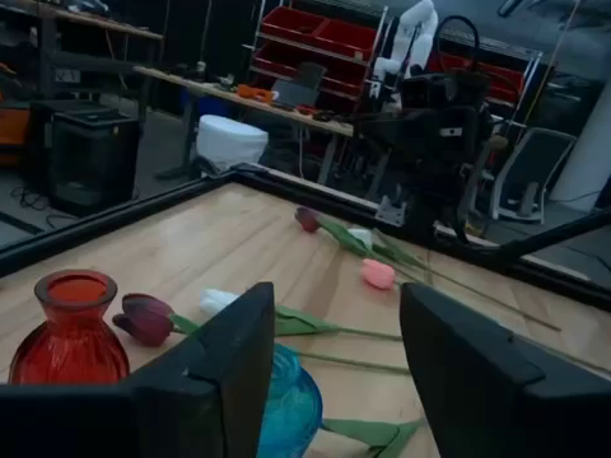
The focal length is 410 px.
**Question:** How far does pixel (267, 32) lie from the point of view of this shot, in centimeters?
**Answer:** 377.7 cm

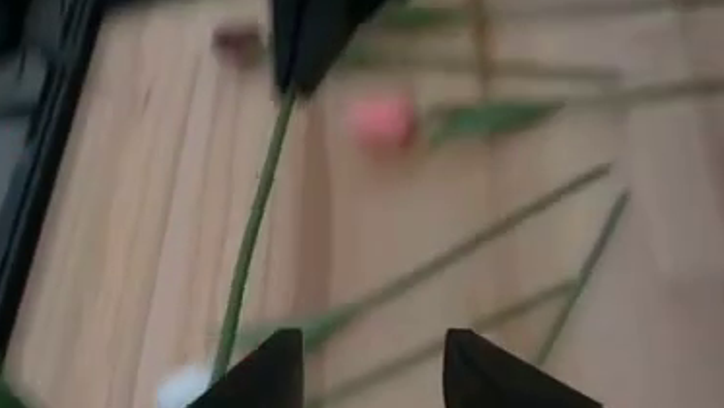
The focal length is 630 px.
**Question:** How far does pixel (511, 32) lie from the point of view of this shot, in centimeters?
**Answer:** 49.7 cm

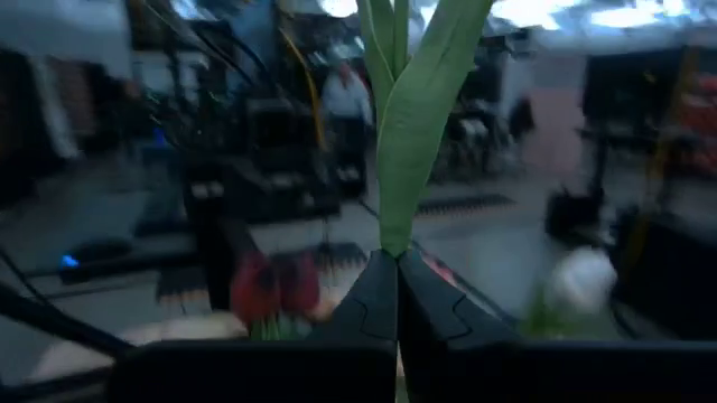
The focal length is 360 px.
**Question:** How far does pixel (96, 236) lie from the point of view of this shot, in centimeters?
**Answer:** 85.6 cm

